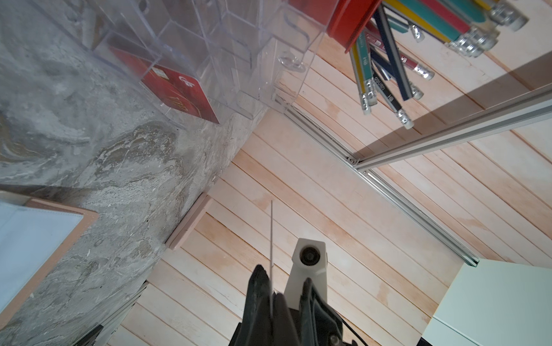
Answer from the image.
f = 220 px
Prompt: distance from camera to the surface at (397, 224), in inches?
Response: 32.9

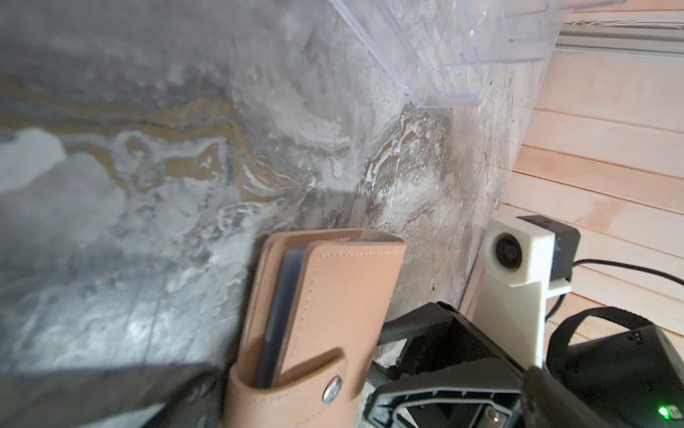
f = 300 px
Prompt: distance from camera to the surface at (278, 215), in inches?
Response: 4.0

